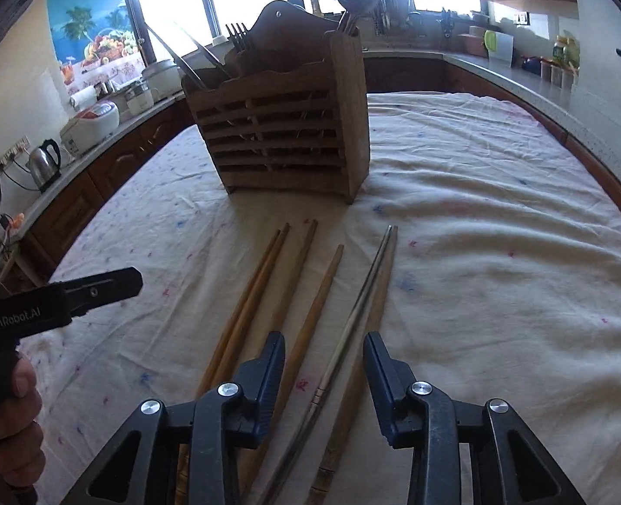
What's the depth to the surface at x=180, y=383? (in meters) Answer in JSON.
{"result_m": 0.133}
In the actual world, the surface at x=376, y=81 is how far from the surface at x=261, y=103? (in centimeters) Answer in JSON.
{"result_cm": 115.3}
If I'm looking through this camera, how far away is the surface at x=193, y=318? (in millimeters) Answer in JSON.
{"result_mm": 166}
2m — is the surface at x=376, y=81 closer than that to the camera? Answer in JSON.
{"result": true}
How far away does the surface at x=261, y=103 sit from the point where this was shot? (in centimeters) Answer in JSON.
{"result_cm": 18.2}
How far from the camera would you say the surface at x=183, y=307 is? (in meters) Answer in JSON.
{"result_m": 0.174}
